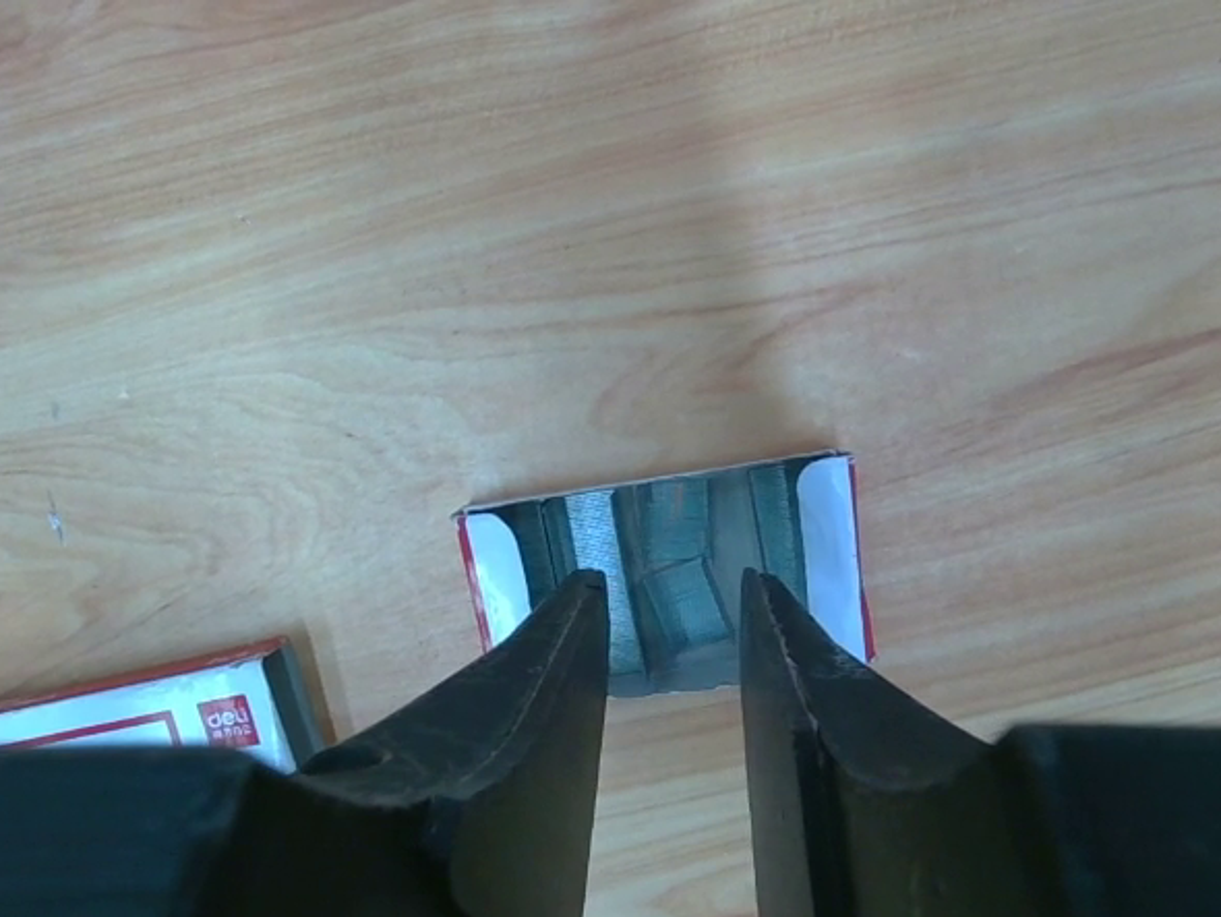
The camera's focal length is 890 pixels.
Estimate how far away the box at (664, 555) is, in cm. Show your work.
True span ~ 4.0 cm
Edges: (652, 478), (685, 688)
Apparent span = sqrt((685 - 652)**2 + (688 - 478)**2) = 213 px
Depth = focal length * true span / apparent span = 890 * 4.0 / 213 = 16.7 cm
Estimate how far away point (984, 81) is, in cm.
14.7
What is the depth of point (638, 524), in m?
0.158
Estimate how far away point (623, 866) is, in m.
0.177
